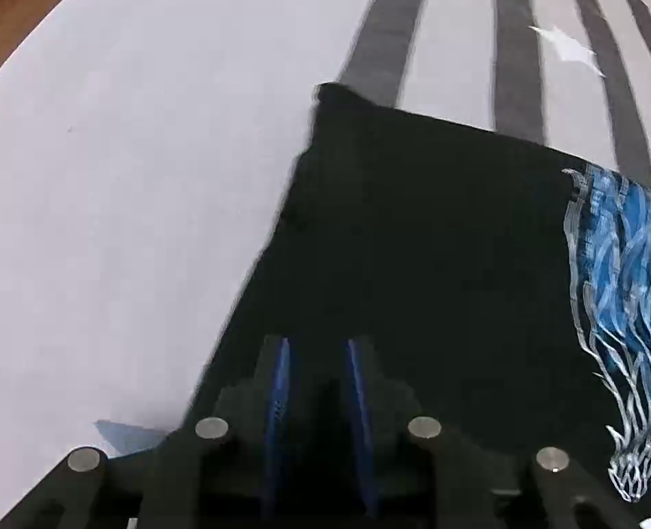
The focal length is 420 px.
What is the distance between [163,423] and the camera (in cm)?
14.5

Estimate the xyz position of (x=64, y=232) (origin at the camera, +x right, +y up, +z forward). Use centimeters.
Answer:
(-12.1, 1.3, 16.9)

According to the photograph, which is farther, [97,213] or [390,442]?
[97,213]

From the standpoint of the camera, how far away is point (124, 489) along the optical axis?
2.57 inches

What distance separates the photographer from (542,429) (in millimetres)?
153

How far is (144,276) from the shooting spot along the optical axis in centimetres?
16.5

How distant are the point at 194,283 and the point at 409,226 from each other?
0.10m

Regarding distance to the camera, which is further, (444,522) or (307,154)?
(307,154)

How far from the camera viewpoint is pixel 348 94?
0.21 m

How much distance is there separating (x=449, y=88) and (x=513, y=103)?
0.04 metres

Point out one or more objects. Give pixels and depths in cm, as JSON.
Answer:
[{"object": "black T-shirt", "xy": [432, 233], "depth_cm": 18.5}, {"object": "striped bed cover", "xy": [123, 128], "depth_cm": 19.3}]

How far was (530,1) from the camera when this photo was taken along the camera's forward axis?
276mm

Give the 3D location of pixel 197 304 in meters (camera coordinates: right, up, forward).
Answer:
(-0.051, -0.016, 0.164)

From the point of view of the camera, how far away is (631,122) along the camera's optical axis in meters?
0.23

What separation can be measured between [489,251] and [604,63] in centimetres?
22.4

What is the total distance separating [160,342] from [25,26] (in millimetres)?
1465

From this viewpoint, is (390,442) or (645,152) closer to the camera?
(390,442)

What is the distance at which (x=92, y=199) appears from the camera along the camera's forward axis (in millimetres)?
176
